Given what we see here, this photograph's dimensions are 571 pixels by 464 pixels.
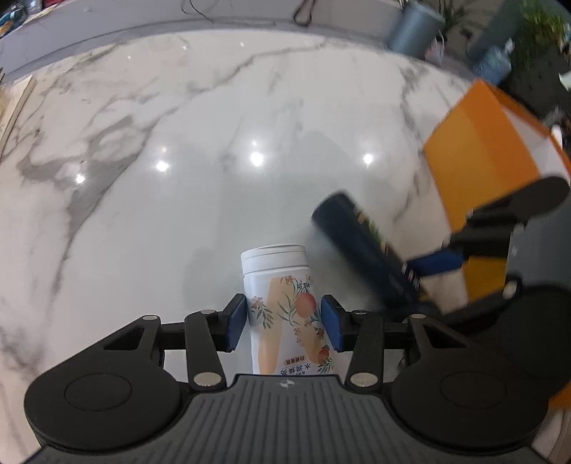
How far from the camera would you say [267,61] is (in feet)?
0.928

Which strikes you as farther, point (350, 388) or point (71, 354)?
point (71, 354)

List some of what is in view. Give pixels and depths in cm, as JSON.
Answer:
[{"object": "white bottle", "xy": [285, 314], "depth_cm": 13.9}, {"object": "marble table", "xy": [200, 186], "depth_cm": 19.7}]

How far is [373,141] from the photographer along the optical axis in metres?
0.259

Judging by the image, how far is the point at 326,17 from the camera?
3.810ft

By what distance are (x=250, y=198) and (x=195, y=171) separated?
5.2cm

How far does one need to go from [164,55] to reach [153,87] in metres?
0.080

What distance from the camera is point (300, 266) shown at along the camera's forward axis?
0.151 metres

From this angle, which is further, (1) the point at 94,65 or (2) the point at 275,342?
(1) the point at 94,65

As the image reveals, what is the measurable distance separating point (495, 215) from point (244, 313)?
0.160 meters

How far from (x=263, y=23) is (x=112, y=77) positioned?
133.1 cm

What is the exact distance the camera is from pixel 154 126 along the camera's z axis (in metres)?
0.211

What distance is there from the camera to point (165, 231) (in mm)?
178

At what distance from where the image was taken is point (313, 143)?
23.8cm

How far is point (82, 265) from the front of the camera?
0.503 ft

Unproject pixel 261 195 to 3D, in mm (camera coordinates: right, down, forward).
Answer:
(-20, -34, 205)

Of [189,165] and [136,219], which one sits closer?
[136,219]

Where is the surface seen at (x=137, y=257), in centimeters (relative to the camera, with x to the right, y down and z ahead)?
(-10.5, 1.3, 16.6)
